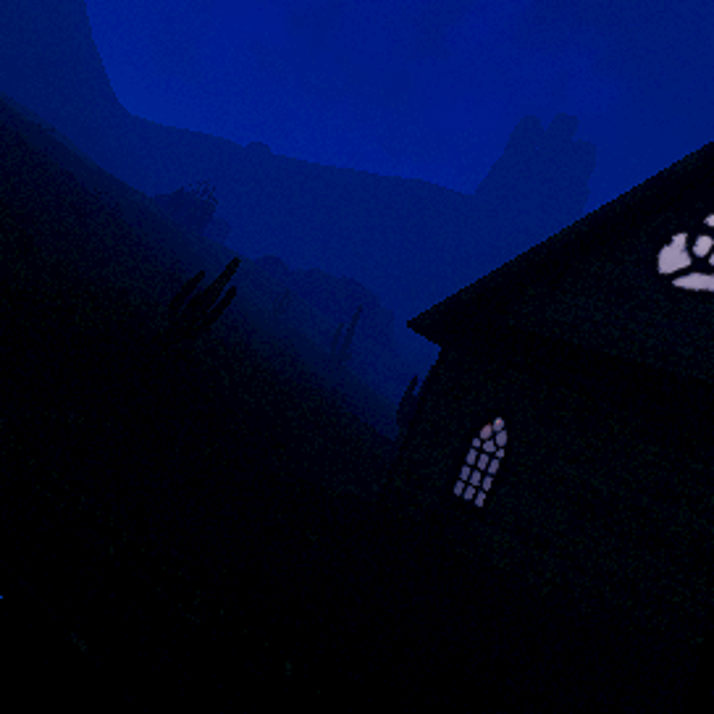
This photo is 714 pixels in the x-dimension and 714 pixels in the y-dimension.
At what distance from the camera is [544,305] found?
1784 centimetres

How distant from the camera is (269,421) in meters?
23.3

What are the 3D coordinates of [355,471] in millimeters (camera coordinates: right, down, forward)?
(-71, 3349, 26457)

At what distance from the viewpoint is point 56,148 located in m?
52.5

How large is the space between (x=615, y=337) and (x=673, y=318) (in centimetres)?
111

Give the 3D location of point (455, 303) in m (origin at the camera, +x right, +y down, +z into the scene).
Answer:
(2.11, -1.25, 18.32)

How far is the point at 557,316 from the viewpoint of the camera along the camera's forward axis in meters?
17.6

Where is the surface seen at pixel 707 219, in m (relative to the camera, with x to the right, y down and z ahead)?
(6.64, -2.70, 16.22)

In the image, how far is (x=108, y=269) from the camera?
2935cm

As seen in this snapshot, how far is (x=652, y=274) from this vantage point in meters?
16.4

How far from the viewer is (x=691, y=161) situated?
15790mm

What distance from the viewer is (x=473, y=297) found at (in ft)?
59.9

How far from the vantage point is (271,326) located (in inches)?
2241
